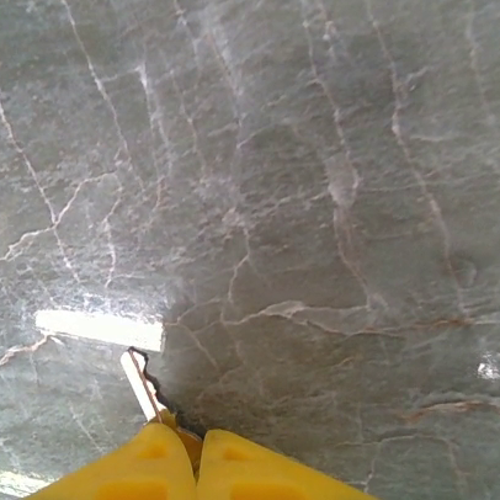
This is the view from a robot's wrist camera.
- How far ahead of the fingertips, in the direction they point, is the key at (x=138, y=381) (meters)? Answer in a sentence.
- In the gripper's forward direction, the gap from the tips to the key at (x=138, y=381) measures 0.006 m.
- Tell me the sideways offset of the key at (x=138, y=381) relative to the end effector. (in meters) Answer in a sentence.
- I need to move sideways to line up with the key at (x=138, y=381), and the move is 0.012 m to the left.
- From the camera's perspective on the wrist, up or down to point at the key at (x=138, y=381)? Answer in a sentence.
- To point straight at the key at (x=138, y=381), the robot's hand shifts in its camera picture up.
